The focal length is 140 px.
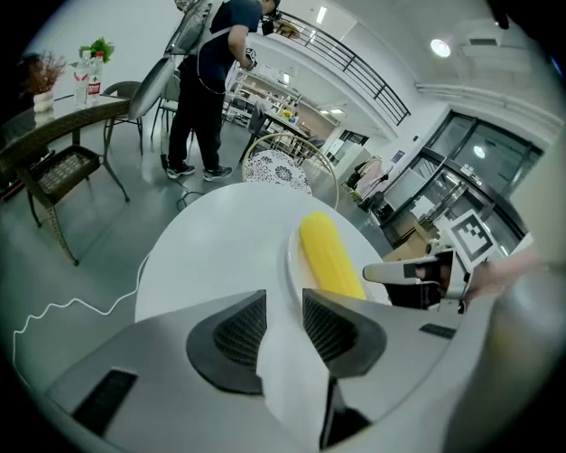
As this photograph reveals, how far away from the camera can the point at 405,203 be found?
3.096 metres

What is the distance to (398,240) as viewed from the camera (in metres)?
3.072

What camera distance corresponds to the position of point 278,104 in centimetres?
331.5

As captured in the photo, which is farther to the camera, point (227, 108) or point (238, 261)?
point (227, 108)

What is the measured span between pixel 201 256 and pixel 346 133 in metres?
7.113

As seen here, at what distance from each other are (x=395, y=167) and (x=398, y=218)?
5.189 feet

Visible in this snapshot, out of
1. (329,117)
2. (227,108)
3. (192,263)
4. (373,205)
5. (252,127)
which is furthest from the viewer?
(329,117)

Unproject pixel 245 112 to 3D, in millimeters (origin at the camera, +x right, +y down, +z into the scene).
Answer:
(-1117, -3392, 3306)

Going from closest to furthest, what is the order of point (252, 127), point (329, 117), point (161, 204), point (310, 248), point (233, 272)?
point (233, 272)
point (310, 248)
point (161, 204)
point (252, 127)
point (329, 117)

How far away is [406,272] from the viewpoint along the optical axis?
0.455ft

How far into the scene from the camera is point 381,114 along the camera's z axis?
124.09 inches

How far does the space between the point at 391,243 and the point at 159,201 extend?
4.713m

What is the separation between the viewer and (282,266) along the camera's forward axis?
0.180 meters

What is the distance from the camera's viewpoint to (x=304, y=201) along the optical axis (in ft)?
1.092

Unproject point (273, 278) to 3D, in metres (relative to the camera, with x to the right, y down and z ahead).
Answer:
(-0.011, 0.064, 0.161)

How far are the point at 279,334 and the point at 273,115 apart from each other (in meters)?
2.025

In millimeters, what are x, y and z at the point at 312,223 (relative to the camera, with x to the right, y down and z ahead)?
(42, -4, 188)

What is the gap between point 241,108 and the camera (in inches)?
129.03

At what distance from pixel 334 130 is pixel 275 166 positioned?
245.99 inches

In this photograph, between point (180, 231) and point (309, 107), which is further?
point (309, 107)

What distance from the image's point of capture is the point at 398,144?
336.4 cm

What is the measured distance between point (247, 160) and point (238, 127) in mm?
3688
